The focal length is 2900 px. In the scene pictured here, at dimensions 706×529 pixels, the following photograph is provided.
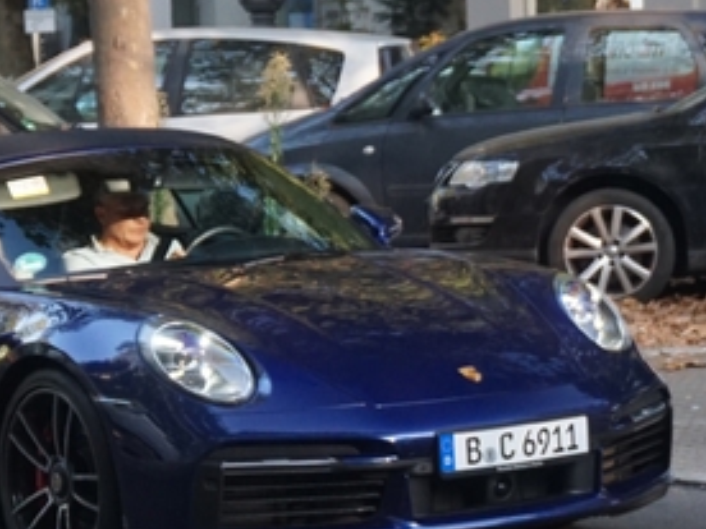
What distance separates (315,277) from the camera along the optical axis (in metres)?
8.58

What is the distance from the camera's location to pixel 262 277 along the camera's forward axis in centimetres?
859

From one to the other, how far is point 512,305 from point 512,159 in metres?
7.78

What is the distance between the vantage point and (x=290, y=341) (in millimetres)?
7957

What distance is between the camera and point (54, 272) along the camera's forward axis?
28.6 ft

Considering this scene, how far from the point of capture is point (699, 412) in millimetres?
12052

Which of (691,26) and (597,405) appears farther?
(691,26)

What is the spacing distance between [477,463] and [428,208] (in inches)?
371

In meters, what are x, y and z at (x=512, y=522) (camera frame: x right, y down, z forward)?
(0.44, 0.71, 7.92)

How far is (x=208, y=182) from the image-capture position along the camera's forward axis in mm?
9253

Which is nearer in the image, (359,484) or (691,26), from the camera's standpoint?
(359,484)

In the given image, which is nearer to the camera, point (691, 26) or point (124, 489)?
point (124, 489)

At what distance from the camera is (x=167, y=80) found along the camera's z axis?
21082mm

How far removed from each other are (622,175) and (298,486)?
8.39 meters

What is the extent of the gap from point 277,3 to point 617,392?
29.5 m

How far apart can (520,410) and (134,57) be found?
8.41m

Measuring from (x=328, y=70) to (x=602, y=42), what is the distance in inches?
132

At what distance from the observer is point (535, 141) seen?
16.2 m

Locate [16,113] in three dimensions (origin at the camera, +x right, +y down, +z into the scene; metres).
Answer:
(-2.20, -0.99, 18.90)

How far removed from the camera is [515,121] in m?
17.7

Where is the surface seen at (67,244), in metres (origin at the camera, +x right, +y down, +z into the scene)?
(-0.87, -0.06, 8.83)
